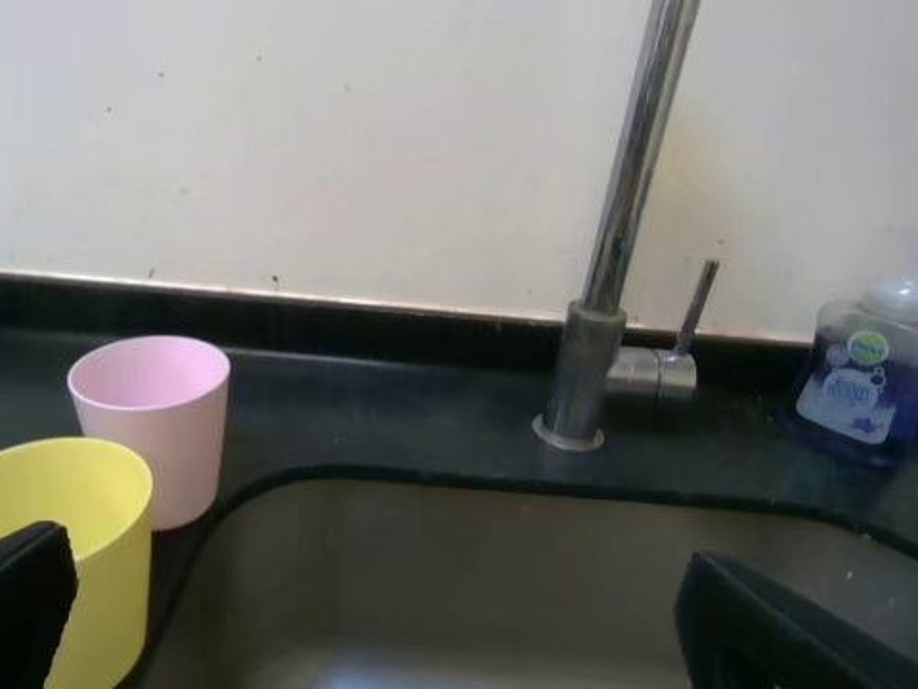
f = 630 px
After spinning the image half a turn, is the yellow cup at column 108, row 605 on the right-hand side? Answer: yes
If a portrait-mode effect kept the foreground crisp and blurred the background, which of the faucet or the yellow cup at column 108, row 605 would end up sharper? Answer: the yellow cup
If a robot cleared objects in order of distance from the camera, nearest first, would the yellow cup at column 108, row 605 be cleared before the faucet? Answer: yes
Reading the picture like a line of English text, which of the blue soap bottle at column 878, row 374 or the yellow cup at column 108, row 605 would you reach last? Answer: the blue soap bottle
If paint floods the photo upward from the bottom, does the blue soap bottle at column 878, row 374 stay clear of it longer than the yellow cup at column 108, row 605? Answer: yes
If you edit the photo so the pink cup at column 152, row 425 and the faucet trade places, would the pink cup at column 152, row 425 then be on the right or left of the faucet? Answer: right
